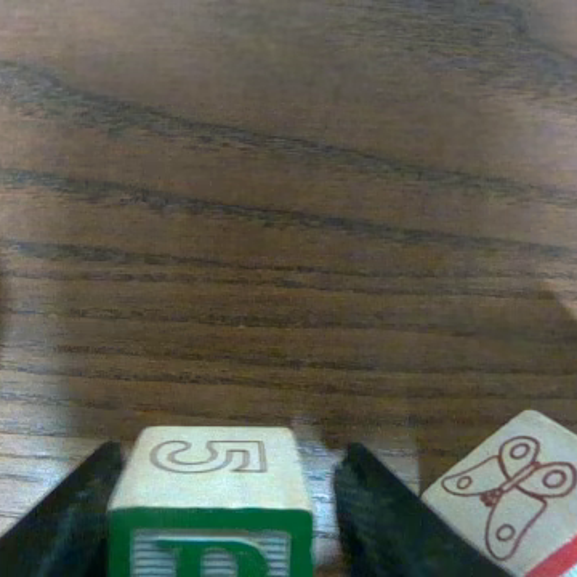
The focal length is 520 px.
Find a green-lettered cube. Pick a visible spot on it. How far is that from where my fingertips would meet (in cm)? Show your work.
Where the fingertips would meet: pixel (221, 473), depth ≈ 9.5 cm
Green-lettered cube: pixel (210, 505), depth ≈ 7.4 cm
Ahead = object depth − fingertip depth = 7.4 − 9.5 = -2.1 cm
Right of the fingertips ≈ -0.1 cm
Down from the fingertips ≈ -0.3 cm
Straight-line distance = √(ahead² + right² + down²) = √((-2.1)² + (-0.1)² + (-0.3)²) = 2.1 cm
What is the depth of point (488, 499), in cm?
9.0
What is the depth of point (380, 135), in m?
0.097
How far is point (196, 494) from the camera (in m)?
0.077
